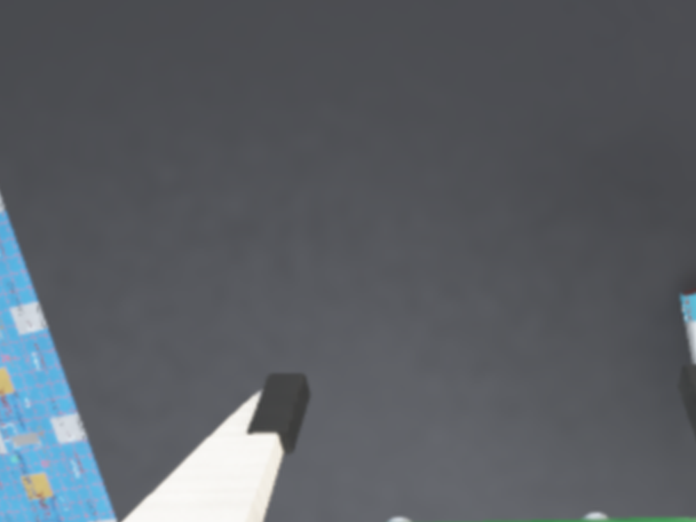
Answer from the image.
**If I drew a straight line from the spot at pixel (40, 481) to the spot at pixel (600, 5), how long would it be in cm?**
~186.1 centimeters.

**Work out how much farther the spot at pixel (303, 317) lies from the camera than the spot at pixel (600, 186) does. [cm]**
~6.6 centimeters.

**Work out which of the spot at pixel (99, 452) and the spot at pixel (296, 72) is closer to the camera.**
The spot at pixel (296, 72).

**Give an estimate of the distance between the spot at pixel (678, 273) and the spot at pixel (296, 72). [cm]**
~18.3 centimeters.

**what is distance between the spot at pixel (600, 186) and the spot at pixel (303, 317)
[cm]**
~14.8 centimeters.

**How far from the camera would you say the spot at pixel (678, 273) is in cm?**
~24.5 centimeters.

**The spot at pixel (600, 5) closer than 42 centimeters to the lens? Answer yes or no.**
Yes.

